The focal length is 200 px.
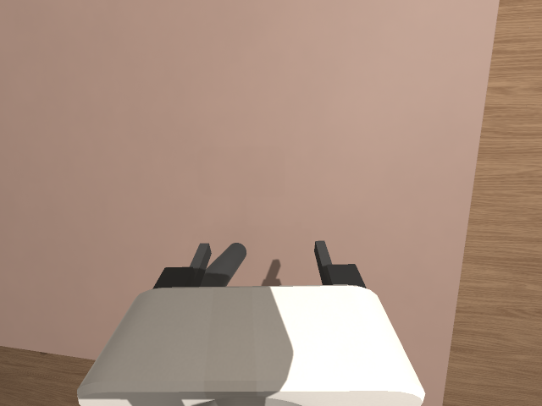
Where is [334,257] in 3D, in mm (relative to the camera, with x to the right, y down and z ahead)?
(69, 59, 213)

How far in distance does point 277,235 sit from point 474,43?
0.25m

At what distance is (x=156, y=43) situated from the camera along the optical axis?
212 mm

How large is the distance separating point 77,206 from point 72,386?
90.40 inches

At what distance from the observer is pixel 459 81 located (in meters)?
0.18

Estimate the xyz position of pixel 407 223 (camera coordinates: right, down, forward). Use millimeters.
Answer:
(138, 21, 201)

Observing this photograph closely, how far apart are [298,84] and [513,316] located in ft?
5.69

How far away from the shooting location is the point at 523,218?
102.4 cm

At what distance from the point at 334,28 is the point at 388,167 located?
0.468ft

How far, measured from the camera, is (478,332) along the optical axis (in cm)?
111.4

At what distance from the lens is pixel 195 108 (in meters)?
0.21

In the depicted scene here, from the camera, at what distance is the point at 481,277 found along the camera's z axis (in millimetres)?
1080

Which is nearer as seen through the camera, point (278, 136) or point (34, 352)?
point (278, 136)

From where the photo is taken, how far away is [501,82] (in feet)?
3.19

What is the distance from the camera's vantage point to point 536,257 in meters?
1.04

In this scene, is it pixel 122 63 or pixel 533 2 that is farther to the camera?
pixel 533 2

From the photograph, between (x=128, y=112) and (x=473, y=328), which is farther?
(x=473, y=328)
